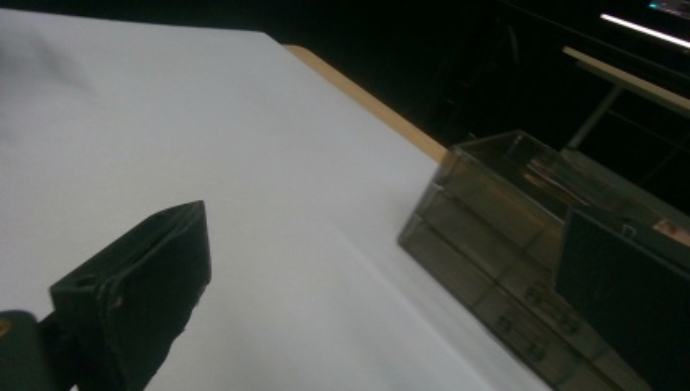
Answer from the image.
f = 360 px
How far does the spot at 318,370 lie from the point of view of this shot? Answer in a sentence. The distance from the camera to the spot at 318,370 comes out to 208 mm.
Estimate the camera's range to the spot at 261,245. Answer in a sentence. Seen from the camera, the spot at 261,245 lies at a depth of 268 mm.
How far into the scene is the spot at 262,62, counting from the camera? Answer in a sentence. The scene depth at the spot at 262,62 is 547 mm.
